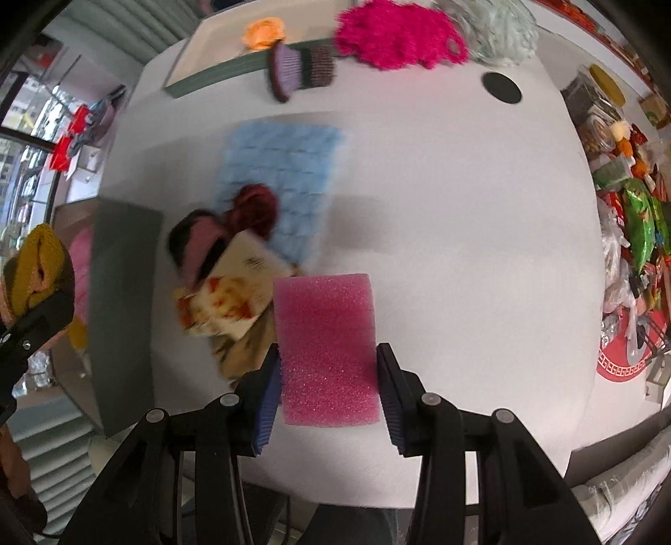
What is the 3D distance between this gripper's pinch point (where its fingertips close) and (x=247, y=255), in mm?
99

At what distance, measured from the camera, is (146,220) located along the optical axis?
0.236 metres

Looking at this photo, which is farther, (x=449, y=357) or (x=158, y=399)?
(x=158, y=399)

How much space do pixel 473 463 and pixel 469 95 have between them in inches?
15.43

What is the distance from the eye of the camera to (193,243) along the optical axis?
19.4cm

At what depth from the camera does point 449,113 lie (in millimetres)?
197

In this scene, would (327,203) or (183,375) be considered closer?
(327,203)

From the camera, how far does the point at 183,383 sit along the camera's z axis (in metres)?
0.257

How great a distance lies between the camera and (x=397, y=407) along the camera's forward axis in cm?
7.8

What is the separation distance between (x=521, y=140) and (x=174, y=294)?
0.395 meters

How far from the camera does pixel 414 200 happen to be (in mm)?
207

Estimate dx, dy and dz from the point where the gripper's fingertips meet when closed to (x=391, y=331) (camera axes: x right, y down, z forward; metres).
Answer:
(0.052, 0.001, 0.082)

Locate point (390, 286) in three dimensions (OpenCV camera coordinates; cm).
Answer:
(5.1, 0.0, 21.1)

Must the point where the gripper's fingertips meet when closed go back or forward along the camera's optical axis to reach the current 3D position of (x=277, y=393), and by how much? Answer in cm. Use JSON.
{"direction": "back", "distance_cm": 2.8}

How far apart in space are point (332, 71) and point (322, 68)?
0.035ft

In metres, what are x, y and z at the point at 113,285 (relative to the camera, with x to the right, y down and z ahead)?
(-0.226, -0.001, 0.201)

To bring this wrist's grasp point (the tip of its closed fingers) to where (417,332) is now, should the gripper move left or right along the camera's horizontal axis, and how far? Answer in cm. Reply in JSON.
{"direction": "right", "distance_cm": 7.3}

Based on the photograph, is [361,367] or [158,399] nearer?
[361,367]

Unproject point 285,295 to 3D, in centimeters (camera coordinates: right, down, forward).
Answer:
(-1.9, 0.4, 11.1)

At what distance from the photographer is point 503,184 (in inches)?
7.43

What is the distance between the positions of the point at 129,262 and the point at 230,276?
150 millimetres

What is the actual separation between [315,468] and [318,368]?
0.647 ft

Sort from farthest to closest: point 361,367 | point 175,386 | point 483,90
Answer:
point 175,386, point 483,90, point 361,367

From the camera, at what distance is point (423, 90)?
0.201 m

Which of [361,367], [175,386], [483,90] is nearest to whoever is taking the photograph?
[361,367]

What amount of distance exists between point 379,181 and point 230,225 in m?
0.134

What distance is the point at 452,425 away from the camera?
62mm
